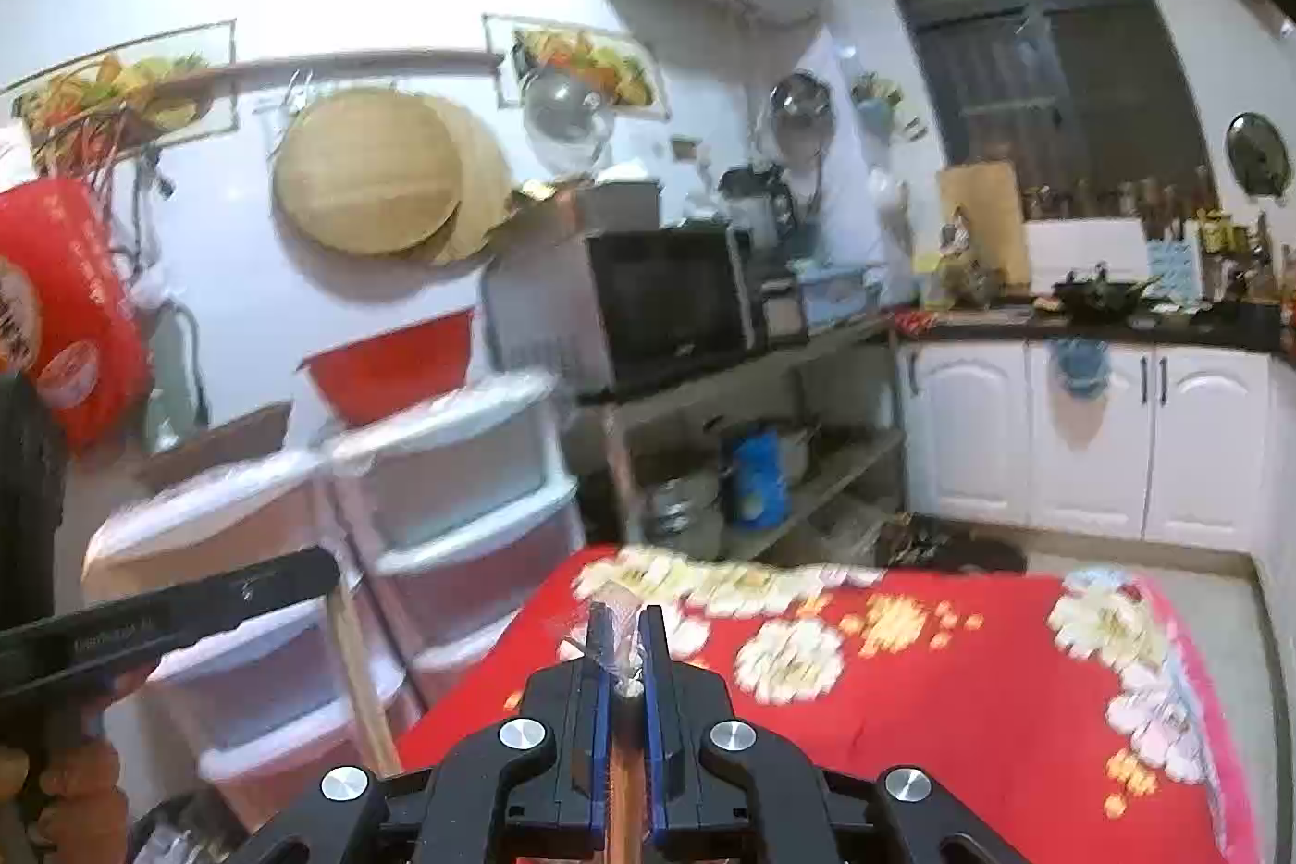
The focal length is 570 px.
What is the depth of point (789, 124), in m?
1.67
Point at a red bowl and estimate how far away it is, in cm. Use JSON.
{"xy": [375, 377], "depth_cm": 71.2}
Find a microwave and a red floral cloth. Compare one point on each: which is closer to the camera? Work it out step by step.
Microwave: pixel (616, 311), depth ≈ 88.6 cm
Red floral cloth: pixel (1047, 741), depth ≈ 32.2 cm
Compare the depths: 32.2 < 88.6
Closer: red floral cloth
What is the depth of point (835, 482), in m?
1.37
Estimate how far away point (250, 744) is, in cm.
59.8
